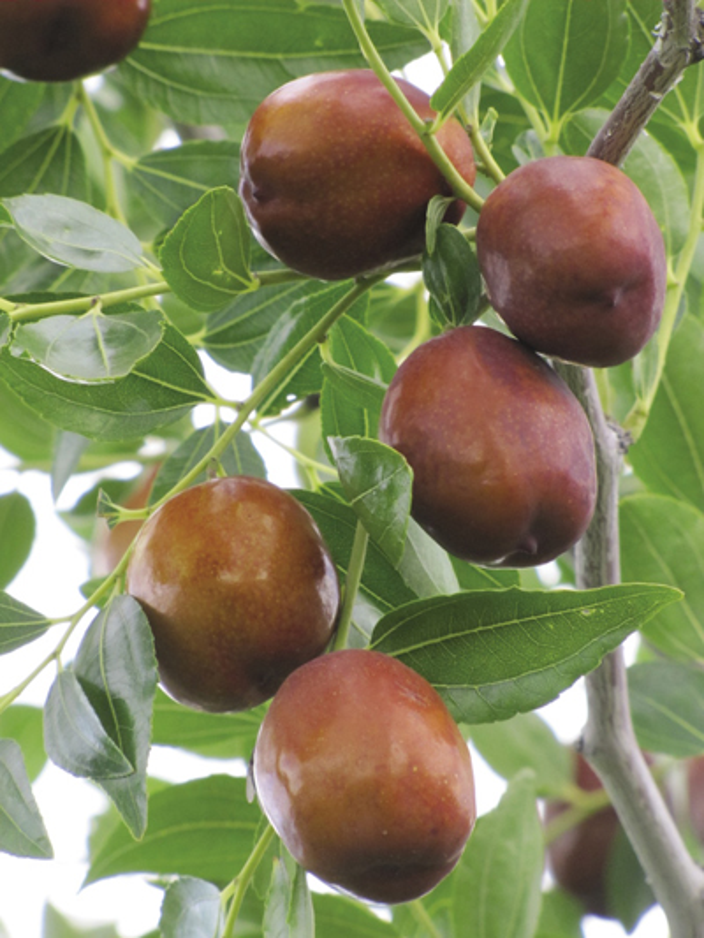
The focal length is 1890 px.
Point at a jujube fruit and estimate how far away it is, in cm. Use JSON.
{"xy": [366, 776], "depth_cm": 24.3}
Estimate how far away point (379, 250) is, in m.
0.28
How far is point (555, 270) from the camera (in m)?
0.26
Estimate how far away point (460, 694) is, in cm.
27.4
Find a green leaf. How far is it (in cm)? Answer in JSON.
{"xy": [513, 641], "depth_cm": 26.7}
